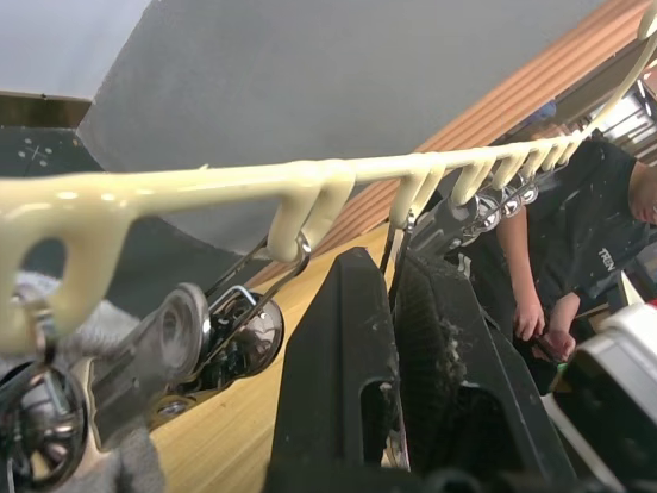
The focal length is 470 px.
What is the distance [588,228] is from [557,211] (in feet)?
0.26

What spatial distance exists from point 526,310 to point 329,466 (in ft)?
3.62

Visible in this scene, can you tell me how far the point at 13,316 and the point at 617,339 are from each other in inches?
5.44

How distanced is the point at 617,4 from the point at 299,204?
528mm

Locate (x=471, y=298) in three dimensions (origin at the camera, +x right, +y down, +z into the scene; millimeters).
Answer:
(23, 8, 75)

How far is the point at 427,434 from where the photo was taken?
0.07 metres

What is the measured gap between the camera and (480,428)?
0.06 metres

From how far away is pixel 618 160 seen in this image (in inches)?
39.64

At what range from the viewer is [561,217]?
1.06 m

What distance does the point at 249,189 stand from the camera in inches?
3.02

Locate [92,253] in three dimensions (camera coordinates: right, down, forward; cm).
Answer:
(-3.6, 0.1, 7.3)

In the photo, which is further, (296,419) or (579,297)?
(579,297)

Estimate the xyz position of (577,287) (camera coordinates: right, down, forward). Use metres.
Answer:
(0.614, 0.101, 1.127)

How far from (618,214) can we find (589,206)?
66 mm

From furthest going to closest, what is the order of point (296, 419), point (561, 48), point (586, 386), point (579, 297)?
point (579, 297)
point (561, 48)
point (586, 386)
point (296, 419)

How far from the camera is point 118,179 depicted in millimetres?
73

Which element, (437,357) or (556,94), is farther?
(556,94)

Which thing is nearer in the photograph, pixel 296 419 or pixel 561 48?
pixel 296 419

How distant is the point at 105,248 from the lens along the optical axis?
2.91 inches

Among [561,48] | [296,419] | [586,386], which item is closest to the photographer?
[296,419]

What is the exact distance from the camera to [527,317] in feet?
3.43

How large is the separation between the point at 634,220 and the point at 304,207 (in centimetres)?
118.1

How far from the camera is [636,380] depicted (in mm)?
118
